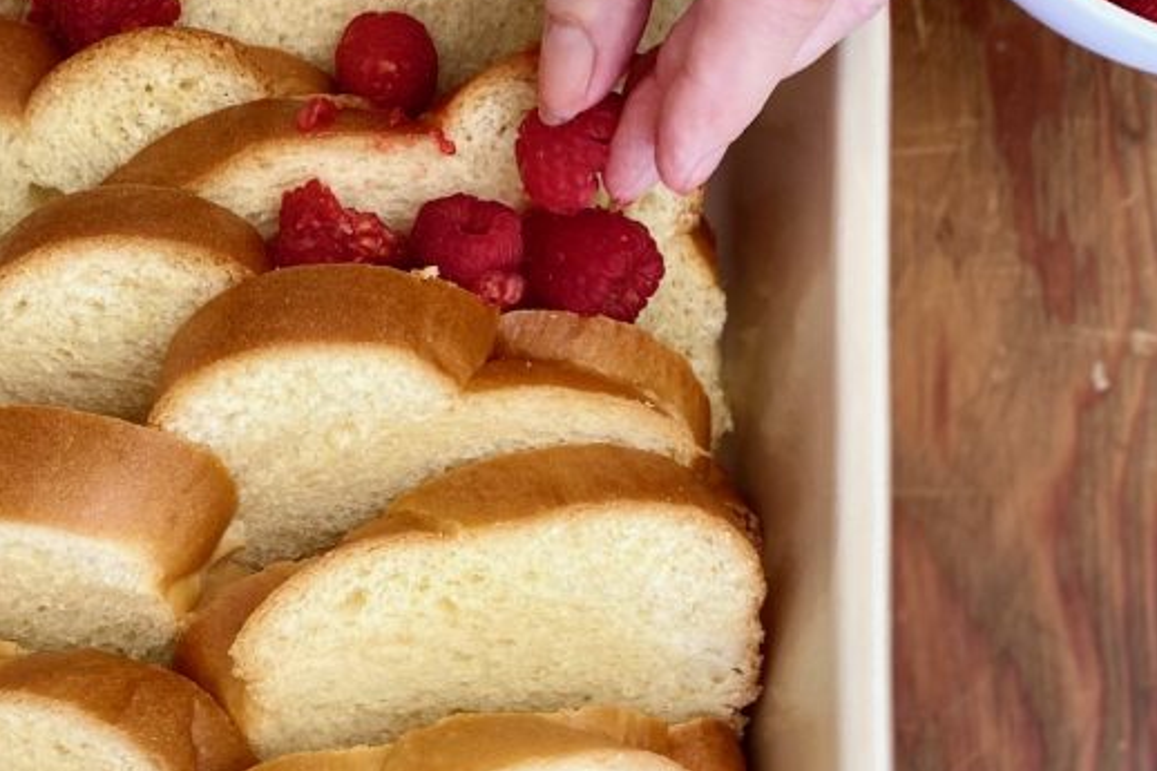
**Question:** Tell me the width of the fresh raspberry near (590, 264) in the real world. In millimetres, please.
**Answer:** I'd say 20 millimetres.

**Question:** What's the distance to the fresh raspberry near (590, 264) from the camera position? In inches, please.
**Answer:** Roughly 24.9 inches.

